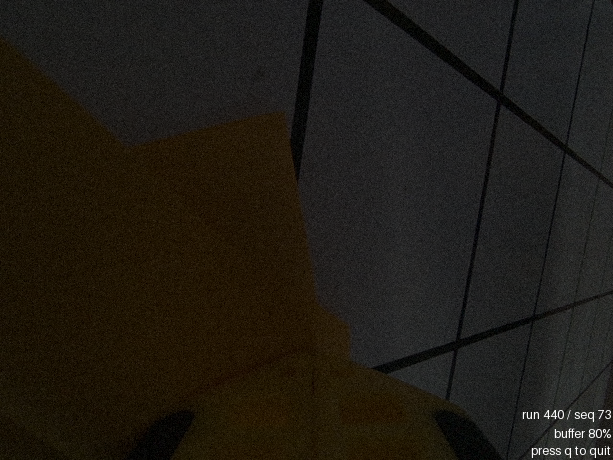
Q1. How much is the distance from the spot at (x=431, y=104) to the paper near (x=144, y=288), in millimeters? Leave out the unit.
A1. 97

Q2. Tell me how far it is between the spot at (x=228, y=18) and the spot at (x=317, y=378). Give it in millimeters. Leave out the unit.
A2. 70

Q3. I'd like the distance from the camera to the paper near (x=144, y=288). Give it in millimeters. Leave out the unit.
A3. 62

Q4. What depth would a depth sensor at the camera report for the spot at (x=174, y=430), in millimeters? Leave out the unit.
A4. 58

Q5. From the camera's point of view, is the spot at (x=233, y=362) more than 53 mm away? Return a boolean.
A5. True

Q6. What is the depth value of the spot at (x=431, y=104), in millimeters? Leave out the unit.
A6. 115

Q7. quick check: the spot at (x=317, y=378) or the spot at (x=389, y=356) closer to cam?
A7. spot at (x=317, y=378)

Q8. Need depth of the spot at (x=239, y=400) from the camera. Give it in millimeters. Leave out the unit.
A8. 70

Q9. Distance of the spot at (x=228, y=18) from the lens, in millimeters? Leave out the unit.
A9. 68

